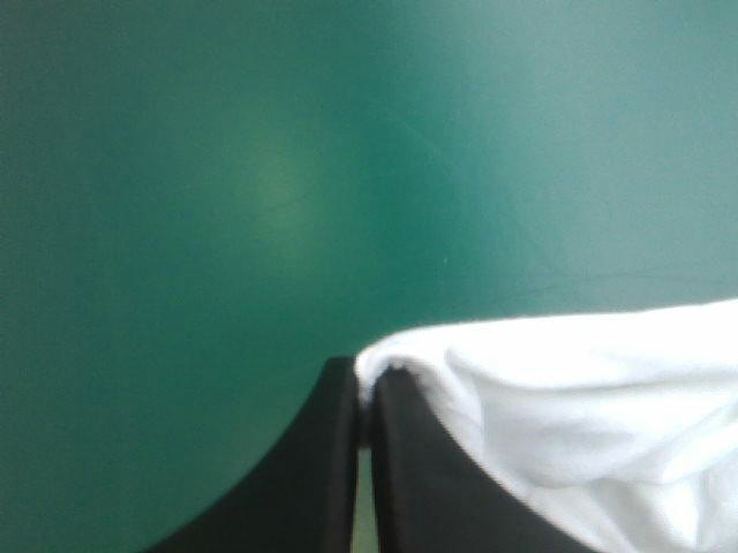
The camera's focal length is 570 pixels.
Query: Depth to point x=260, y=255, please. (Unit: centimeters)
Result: About 31.4 centimeters
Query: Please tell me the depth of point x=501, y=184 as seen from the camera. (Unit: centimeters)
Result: About 27.7 centimeters
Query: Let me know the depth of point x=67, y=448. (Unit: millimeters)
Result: About 324 millimeters
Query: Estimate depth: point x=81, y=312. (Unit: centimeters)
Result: About 34.6 centimeters
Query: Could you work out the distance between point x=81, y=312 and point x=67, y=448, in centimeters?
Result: About 7.7 centimeters
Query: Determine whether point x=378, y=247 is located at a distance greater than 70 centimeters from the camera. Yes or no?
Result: No
